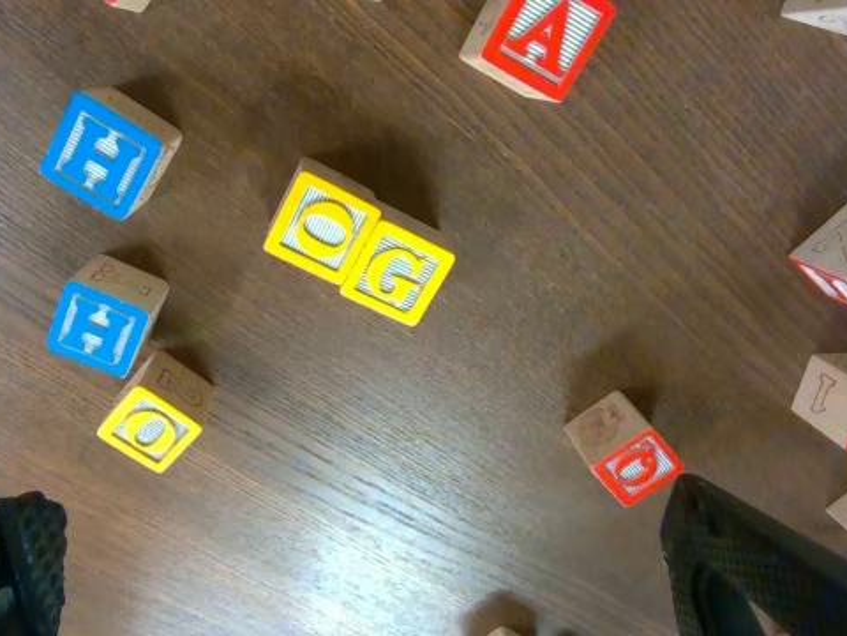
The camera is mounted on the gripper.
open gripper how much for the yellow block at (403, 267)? Approximately 3.0 cm.
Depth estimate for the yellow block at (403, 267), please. Around 19.9 cm.
